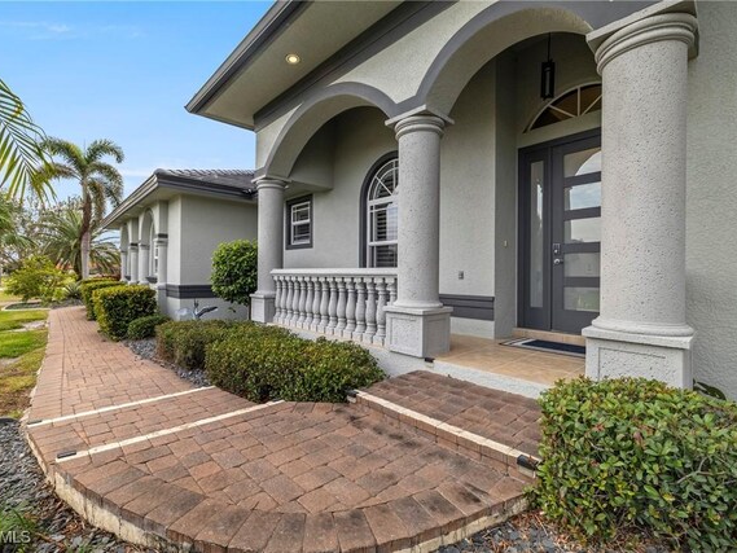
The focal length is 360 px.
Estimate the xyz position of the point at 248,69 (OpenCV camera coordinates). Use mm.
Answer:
(-1862, -3186, 5483)

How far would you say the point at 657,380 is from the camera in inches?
103

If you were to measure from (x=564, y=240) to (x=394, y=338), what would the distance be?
105 inches

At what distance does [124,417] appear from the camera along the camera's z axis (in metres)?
3.51

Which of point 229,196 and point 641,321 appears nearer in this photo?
point 641,321

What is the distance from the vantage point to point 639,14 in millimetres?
2743

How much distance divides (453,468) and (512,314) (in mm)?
3371

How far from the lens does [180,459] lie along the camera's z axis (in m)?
2.60

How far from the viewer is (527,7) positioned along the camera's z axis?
3321 mm

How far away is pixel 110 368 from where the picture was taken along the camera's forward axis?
5651 millimetres

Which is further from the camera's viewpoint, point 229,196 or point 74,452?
point 229,196

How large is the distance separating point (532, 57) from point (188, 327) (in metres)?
6.96

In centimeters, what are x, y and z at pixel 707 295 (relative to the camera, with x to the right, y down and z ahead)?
(298, 17, 329)

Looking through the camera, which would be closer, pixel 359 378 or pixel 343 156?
pixel 359 378

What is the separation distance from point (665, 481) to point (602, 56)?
3.06m

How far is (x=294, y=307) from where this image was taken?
242 inches

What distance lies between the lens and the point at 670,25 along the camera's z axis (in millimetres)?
2697

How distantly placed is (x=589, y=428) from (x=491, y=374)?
5.32ft

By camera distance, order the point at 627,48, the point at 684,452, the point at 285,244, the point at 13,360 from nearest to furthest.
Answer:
the point at 684,452
the point at 627,48
the point at 13,360
the point at 285,244

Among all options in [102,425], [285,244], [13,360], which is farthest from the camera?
[285,244]

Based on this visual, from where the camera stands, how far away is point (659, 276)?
8.78ft

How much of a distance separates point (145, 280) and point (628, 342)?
14.0 meters

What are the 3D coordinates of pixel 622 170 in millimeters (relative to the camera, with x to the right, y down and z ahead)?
(1912, -804, 2799)
